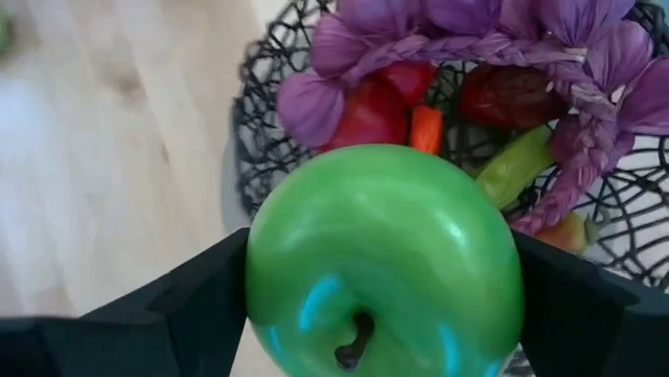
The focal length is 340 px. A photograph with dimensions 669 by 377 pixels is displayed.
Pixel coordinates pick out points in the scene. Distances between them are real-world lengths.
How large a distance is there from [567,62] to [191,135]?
324 mm

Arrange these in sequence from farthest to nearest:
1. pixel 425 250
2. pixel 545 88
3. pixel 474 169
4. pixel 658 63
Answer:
pixel 474 169 > pixel 545 88 > pixel 658 63 > pixel 425 250

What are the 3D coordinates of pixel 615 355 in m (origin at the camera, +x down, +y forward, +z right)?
(0.028, 0.056, 0.047)

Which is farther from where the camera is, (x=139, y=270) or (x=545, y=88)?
(x=139, y=270)

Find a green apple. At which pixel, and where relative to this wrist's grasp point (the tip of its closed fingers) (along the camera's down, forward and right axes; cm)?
(386, 263), offset (-0.2, -3.4, 0.1)

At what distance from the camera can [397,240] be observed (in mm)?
74

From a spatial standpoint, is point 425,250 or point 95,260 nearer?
point 425,250

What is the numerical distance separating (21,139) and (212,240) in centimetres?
24.3

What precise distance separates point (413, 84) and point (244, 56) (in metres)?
0.19

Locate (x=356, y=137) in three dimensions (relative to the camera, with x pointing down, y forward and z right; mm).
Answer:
(-37, 255, 18)

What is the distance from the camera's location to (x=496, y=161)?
28.0 cm

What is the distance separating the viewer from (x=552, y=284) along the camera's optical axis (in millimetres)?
71

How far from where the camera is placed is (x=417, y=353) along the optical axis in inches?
2.98

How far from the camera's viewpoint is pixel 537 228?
0.24 meters

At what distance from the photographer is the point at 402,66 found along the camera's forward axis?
25.6 centimetres

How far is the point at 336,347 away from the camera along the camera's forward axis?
0.269ft

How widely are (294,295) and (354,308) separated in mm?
15

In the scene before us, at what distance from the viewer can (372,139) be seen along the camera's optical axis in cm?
25.9

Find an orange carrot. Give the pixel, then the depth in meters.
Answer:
(425, 129), 0.268 meters
